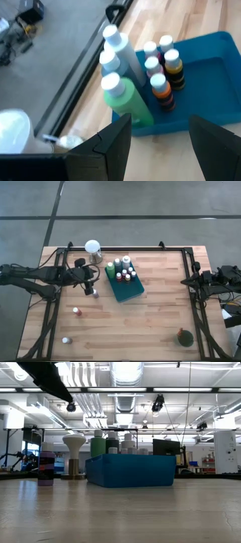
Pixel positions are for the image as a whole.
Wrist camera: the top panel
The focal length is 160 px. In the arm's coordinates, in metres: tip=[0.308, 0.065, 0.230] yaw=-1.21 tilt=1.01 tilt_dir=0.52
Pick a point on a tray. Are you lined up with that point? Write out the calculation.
Tray: at (237, 98)
Going straight down, the gripper lands at: (182, 177)
Offset right in the picture ≈ 0.127 m
Offset up in the picture ≈ 0.136 m
Picture right, in the arm's axes = (cos(yaw), sin(yaw)) = (cos(-1.21), sin(-1.21)) = (0.353, -0.936)
Picture up, in the arm's axes = (-sin(yaw), cos(yaw)) = (0.936, 0.353)
Move = offset right · picture right + offset up · picture up = 0.127 · (0.353, -0.936) + 0.136 · (0.936, 0.353) = (0.172, -0.071) m
Target = tip + move = (0.308, 0.065) + (0.172, -0.071) = (0.480, -0.006) m
Distance to move = √(0.172² + (-0.071)²) = 0.186 m
Lined up (within 0.02 m)? 0.186 ≥ 0.02, so no
